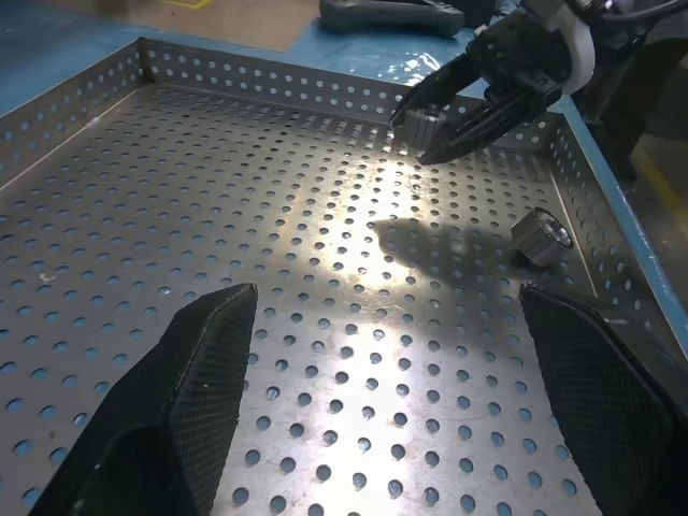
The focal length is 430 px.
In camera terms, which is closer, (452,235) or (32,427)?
(32,427)

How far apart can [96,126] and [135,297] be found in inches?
7.88

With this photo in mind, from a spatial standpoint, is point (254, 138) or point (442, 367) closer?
point (442, 367)

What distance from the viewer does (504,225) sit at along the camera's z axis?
0.991 feet

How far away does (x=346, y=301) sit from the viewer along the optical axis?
23.2cm

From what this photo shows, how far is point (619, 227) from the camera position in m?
0.260

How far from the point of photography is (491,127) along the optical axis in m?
0.271

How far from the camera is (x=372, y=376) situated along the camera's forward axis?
0.199 meters

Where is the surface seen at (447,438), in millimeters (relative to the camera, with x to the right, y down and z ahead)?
(45, 77, 180)

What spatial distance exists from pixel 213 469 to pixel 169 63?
42.4 cm

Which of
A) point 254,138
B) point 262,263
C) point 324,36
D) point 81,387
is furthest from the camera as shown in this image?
point 324,36

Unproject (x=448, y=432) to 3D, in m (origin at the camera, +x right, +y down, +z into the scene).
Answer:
(0.046, 0.075, 0.182)

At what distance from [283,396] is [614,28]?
0.273m

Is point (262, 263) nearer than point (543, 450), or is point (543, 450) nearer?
point (543, 450)

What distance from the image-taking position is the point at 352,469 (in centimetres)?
16.8

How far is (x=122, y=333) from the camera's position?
0.202 meters

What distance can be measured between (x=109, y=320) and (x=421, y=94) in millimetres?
248

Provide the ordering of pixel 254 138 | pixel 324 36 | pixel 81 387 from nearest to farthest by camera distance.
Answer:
pixel 81 387, pixel 254 138, pixel 324 36

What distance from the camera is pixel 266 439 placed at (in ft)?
0.565

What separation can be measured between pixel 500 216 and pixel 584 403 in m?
0.251

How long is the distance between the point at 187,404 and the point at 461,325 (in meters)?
0.185

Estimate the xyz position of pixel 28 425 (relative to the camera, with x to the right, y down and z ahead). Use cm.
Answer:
(-12.6, 6.6, 16.7)

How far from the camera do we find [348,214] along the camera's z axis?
291 millimetres
